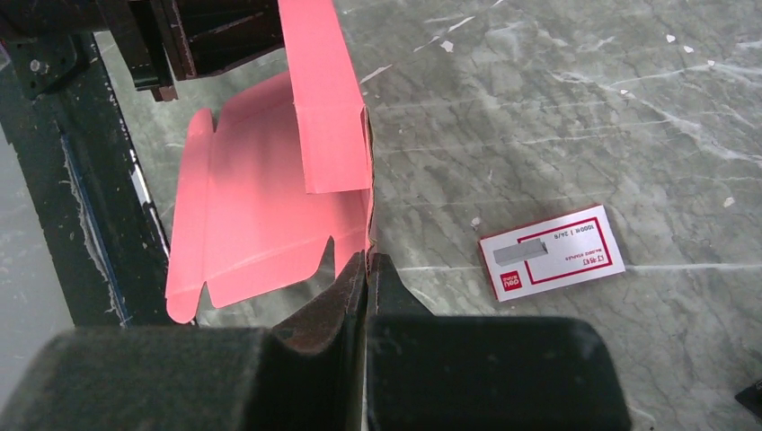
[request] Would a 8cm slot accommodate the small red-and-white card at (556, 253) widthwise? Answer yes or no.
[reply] Yes
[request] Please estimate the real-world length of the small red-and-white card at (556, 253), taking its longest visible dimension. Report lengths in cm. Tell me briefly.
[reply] The real-world length of the small red-and-white card at (556, 253) comes to approximately 6.8cm.
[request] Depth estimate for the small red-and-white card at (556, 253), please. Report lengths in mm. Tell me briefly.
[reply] The range from the camera to the small red-and-white card at (556, 253) is 213mm.
